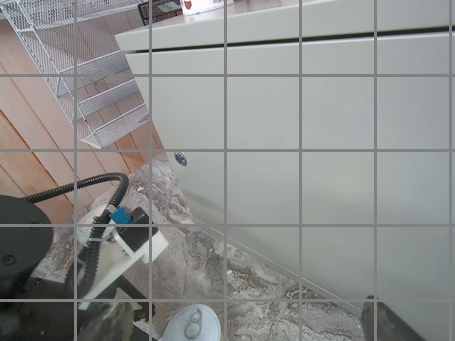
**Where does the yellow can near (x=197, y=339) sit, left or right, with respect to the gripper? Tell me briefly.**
Looks like left.

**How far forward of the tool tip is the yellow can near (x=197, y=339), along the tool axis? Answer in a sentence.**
The yellow can near (x=197, y=339) is 11.3cm ahead.

